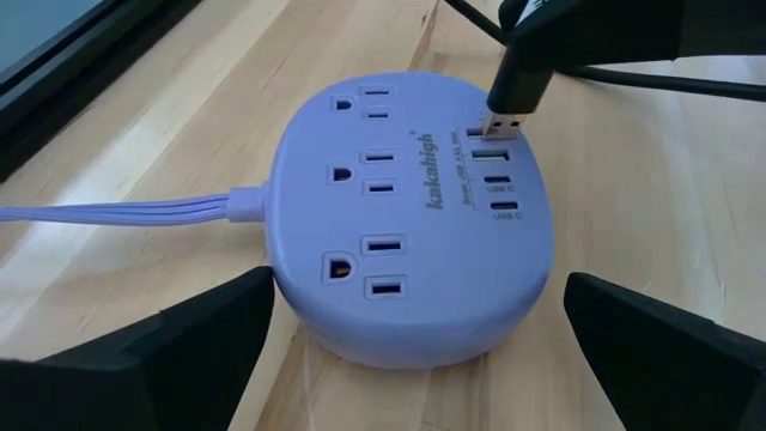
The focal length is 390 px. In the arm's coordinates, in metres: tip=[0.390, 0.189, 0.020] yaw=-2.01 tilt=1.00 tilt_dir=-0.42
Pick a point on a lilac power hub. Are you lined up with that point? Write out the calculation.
Lilac power hub: at (407, 228)
Where the gripper would land if it went straight down: (421, 287)
Error right in the image ≈ -0.003 m
Error up in the image ≈ 0.012 m
Image right, in the arm's axes = (cos(yaw), sin(yaw)) = (cos(-2.01), sin(-2.01)) = (-0.425, -0.905)
Image up, in the arm's axes = (-sin(yaw), cos(yaw)) = (0.905, -0.425)
Move = error right × image right + error up × image up = -0.003 × (-0.425, -0.905) + 0.012 × (0.905, -0.425) = (0.012, -0.002) m
Target = tip + move = (0.390, 0.189) + (0.012, -0.002) = (0.402, 0.187) m
Length of the move = √(0.012² + (-0.002)²) = 0.012 m
Lined up (within 0.02 m)? 0.012 < 0.02, so yes
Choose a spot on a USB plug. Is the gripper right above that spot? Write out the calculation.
USB plug: at (516, 82)
Where the gripper would land if it went straight down: (421, 287)
Error right in the image ≈ 0.028 m
Error up in the image ≈ 0.042 m
Image right, in the arm's axes = (cos(yaw), sin(yaw)) = (cos(-2.01), sin(-2.01)) = (-0.425, -0.905)
Image up, in the arm's axes = (-sin(yaw), cos(yaw)) = (0.905, -0.425)
Move = error right × image right + error up × image up = 0.028 × (-0.425, -0.905) + 0.042 × (0.905, -0.425) = (0.026, -0.043) m
Target = tip + move = (0.390, 0.189) + (0.026, -0.043) = (0.416, 0.146) m
Length of the move = √(0.026² + (-0.043)²) = 0.050 m
Lined up (within 0.02 m)? 0.050 ≥ 0.02, so no
